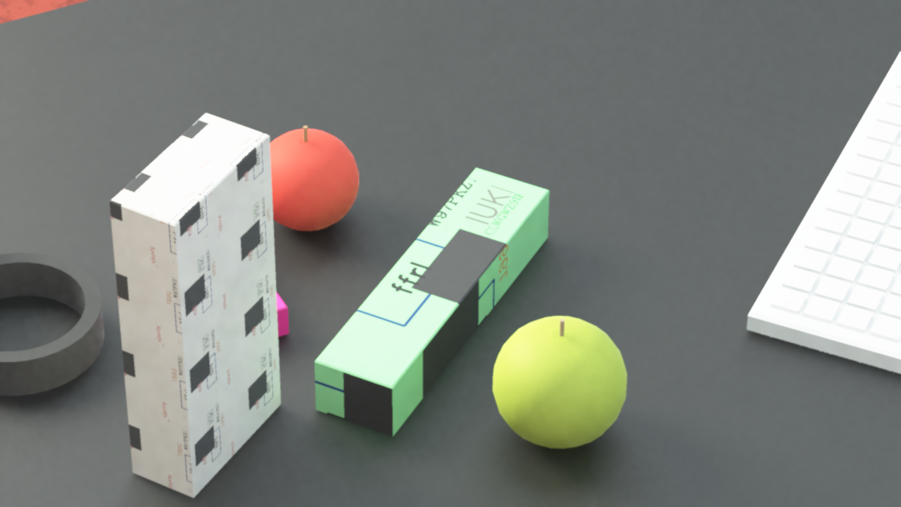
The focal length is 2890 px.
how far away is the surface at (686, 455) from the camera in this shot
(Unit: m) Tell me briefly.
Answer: I'd say 1.52m.
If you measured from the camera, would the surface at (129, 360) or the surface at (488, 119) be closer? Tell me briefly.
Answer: That's the surface at (129, 360).
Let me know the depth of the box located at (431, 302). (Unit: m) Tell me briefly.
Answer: Depth: 1.56m.
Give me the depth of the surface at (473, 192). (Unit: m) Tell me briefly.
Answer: Estimated at 1.64m.
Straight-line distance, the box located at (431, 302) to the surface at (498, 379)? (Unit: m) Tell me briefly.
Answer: Best guess: 0.08m.
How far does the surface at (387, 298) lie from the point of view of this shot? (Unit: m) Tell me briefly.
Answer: It's about 1.56m away.
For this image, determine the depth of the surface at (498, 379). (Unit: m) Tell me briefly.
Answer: 1.50m, roughly.
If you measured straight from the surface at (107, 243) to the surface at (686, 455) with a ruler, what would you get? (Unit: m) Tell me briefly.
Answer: Straight line: 0.37m.
